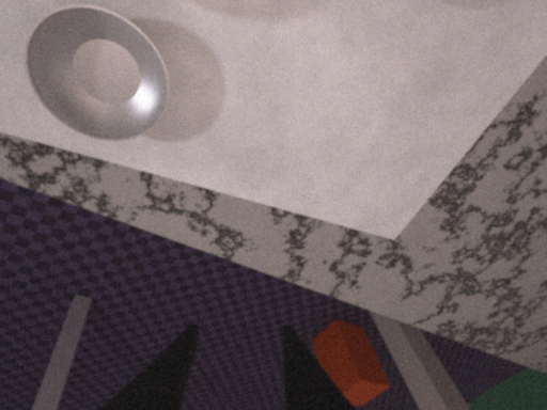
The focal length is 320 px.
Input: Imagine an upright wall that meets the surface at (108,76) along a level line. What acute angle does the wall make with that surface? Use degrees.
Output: 90°
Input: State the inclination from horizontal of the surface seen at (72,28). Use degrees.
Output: 36°
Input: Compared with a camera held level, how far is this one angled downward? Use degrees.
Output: 52°
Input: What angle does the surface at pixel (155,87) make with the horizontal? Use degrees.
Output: 38°
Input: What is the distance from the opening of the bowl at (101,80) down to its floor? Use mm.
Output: 19 mm
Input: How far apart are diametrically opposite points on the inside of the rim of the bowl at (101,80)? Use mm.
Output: 79 mm
